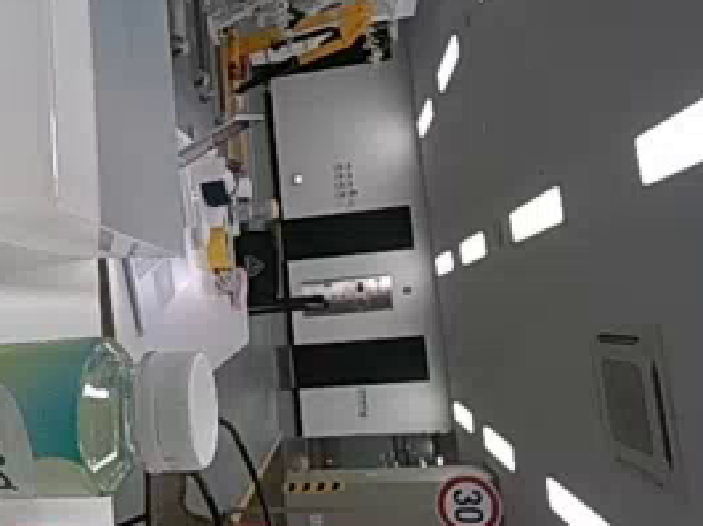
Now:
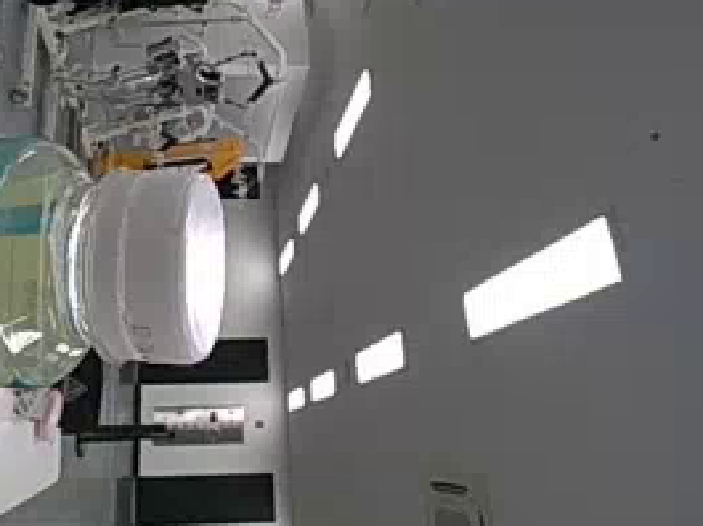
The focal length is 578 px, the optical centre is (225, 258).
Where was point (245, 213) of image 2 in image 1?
[376, 79]
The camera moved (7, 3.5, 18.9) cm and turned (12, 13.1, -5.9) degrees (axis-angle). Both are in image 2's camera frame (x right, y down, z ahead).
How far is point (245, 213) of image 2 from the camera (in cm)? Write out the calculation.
Match in image 1: (376, 79)
Lens distortion: small
With the camera's turn undone = (376, 79) rotated by (-12, -13.1, 5.9) degrees = (247, 218)
Parallax in y = 218 - 213 = 5 px, too small to triangulate
Estimated depth: about 776.4 cm
